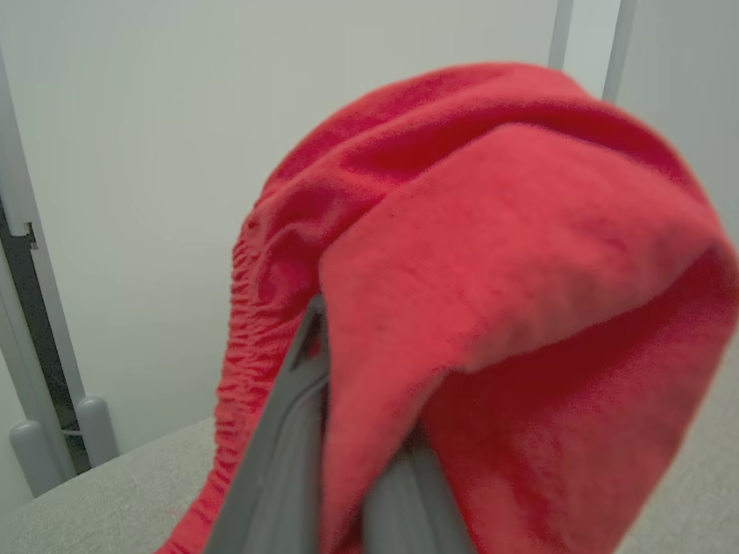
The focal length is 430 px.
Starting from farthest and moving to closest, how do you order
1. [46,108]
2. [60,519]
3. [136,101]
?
1. [136,101]
2. [46,108]
3. [60,519]

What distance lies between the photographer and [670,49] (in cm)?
83.5

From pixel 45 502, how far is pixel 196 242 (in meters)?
0.370

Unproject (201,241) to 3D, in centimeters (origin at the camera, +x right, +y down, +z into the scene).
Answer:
(-24.8, -5.2, 61.0)

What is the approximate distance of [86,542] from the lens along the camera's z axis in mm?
278

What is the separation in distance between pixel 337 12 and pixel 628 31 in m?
0.644

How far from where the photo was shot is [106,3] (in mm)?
445

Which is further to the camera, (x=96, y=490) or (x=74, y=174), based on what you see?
(x=74, y=174)

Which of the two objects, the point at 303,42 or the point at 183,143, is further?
the point at 303,42

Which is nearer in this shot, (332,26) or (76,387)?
(76,387)

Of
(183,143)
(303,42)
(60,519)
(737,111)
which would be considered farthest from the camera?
(737,111)

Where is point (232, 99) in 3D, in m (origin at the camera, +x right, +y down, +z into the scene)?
(-0.188, -0.242, 0.571)

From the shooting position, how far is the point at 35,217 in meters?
0.468

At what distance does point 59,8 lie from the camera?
1.375ft

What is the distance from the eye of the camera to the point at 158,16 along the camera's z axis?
48.1 centimetres

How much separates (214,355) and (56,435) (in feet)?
0.800

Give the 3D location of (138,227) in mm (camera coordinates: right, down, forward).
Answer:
(-309, -66, 546)

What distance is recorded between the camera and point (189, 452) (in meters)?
0.361

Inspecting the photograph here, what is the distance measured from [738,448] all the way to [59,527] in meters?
0.557

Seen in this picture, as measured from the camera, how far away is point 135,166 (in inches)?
20.48

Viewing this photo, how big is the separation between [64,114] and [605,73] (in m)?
1.005

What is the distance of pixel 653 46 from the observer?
85.7cm

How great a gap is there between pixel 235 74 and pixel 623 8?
0.812m
